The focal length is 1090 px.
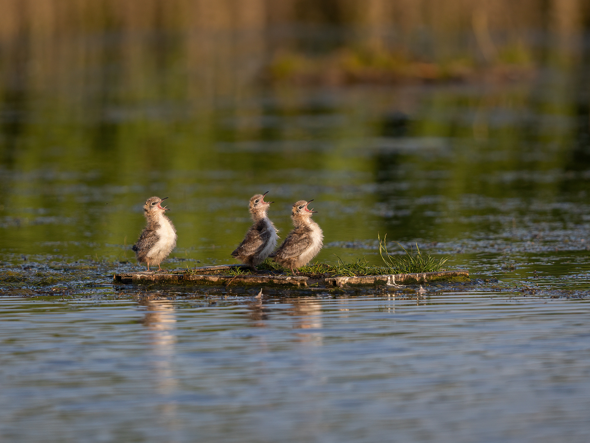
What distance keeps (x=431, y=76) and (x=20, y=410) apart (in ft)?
168

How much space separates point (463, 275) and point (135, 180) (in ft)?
48.8

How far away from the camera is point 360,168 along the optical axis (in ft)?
101

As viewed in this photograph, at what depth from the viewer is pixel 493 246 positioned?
18.6m

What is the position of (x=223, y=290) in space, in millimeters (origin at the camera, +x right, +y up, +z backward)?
(-992, -958, -15192)

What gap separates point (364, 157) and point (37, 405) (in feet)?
76.0

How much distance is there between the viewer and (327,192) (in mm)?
26133

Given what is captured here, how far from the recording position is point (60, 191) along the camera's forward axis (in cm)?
2676

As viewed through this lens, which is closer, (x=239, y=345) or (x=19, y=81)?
(x=239, y=345)

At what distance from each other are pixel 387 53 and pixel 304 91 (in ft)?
21.7

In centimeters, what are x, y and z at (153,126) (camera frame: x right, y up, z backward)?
(-538, 362, -4175)

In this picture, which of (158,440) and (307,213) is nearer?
(158,440)

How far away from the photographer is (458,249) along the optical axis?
18.4 meters

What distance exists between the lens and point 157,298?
579 inches

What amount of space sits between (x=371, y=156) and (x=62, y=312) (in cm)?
1997

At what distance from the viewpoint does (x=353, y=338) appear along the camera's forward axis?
12235 millimetres

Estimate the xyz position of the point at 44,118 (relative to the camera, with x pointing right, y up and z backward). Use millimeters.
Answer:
(-10318, 4227, -45154)

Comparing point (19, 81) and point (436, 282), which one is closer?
point (436, 282)

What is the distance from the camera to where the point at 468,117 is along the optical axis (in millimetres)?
42767

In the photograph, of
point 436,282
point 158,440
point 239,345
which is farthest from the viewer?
point 436,282

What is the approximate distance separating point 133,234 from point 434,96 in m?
33.0

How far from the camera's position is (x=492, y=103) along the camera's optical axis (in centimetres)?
4837

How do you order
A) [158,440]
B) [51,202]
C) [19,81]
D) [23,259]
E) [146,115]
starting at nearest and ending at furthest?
[158,440] → [23,259] → [51,202] → [146,115] → [19,81]
